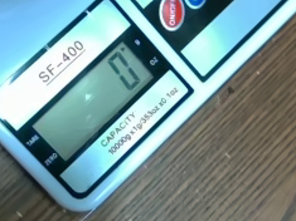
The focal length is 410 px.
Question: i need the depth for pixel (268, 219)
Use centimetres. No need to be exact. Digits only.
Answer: 19

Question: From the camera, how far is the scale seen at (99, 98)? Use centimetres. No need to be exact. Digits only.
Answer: 17

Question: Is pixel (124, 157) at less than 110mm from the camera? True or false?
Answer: false

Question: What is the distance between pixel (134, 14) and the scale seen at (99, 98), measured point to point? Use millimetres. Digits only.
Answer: 38

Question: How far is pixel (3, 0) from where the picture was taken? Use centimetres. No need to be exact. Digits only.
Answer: 16

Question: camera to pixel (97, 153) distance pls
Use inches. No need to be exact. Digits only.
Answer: 6

